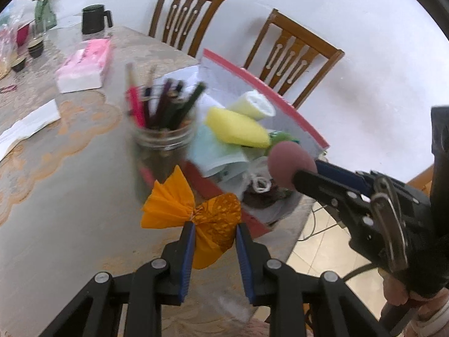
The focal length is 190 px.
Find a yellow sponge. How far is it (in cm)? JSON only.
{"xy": [232, 127], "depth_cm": 20.1}
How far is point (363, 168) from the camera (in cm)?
93.3
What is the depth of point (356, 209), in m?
0.091
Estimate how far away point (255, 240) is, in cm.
24.4
